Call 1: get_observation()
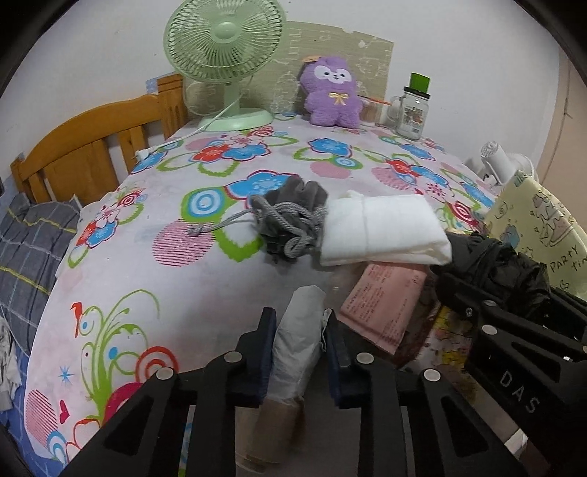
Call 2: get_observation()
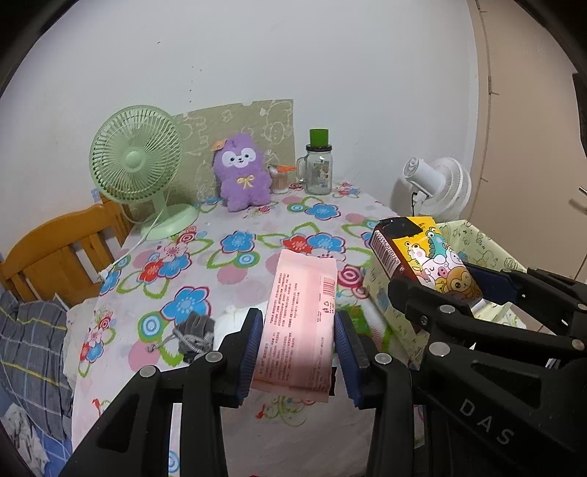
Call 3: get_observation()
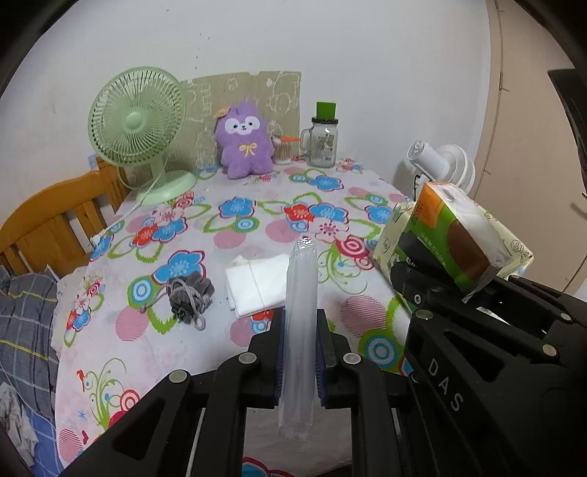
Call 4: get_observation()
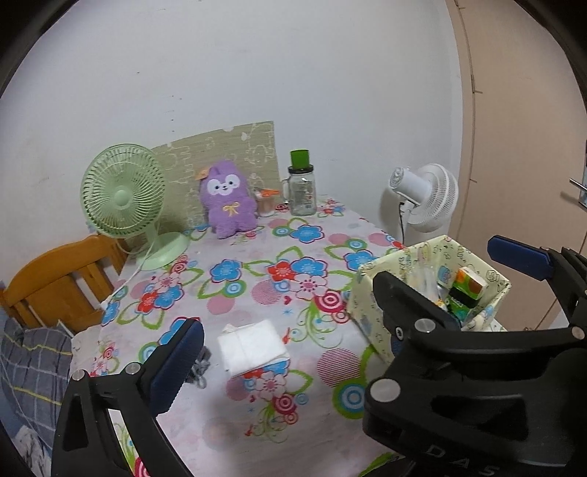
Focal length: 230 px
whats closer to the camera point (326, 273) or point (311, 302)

point (311, 302)

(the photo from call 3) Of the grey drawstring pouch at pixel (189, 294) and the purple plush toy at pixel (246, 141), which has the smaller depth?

grey drawstring pouch

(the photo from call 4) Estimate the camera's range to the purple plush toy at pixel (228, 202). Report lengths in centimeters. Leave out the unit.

56.8

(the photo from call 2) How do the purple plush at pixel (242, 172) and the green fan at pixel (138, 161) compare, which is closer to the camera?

green fan

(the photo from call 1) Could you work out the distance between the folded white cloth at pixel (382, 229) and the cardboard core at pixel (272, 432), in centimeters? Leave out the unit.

13.5

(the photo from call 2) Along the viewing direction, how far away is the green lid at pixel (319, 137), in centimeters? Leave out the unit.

54.2

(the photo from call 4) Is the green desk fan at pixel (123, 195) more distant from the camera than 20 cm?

Yep

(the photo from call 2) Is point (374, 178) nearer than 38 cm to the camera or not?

Nope

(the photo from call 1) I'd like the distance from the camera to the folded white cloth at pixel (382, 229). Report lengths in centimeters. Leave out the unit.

14.4

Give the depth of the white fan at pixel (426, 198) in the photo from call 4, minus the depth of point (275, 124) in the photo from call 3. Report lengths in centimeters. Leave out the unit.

14.0

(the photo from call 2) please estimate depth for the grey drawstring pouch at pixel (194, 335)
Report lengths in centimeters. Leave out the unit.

22.8

